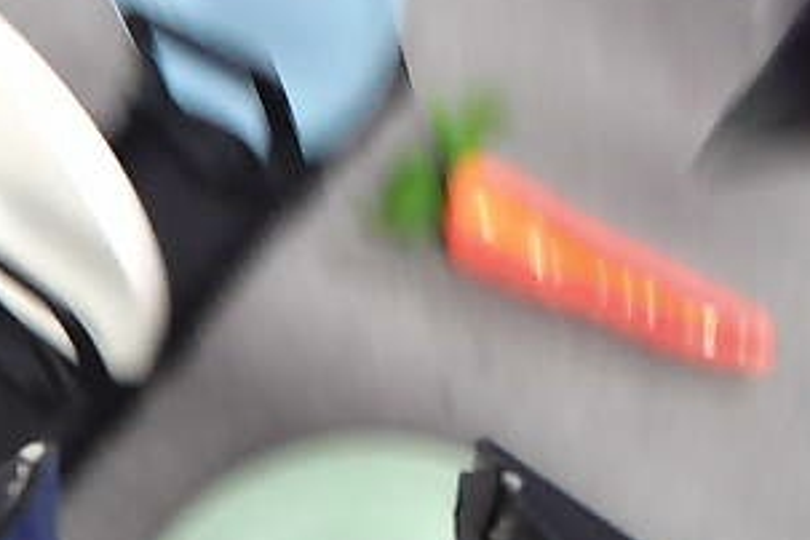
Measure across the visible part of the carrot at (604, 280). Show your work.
True span ≈ 16.7 cm
Endpoints: (421, 155), (737, 370)
Apparent span = sqrt((737 - 421)^2 + (370 - 155)^2) = 382 px
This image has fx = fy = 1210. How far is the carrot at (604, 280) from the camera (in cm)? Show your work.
Distance = focal length * true span / apparent span = 1210 * 16.7 / 382 = 52.9 cm
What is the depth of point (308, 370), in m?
0.548
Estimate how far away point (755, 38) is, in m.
0.573
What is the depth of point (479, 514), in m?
0.123
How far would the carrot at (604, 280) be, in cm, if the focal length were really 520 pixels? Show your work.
Distance = focal length * true span / apparent span = 520 * 16.7 / 382 = 22.7 cm
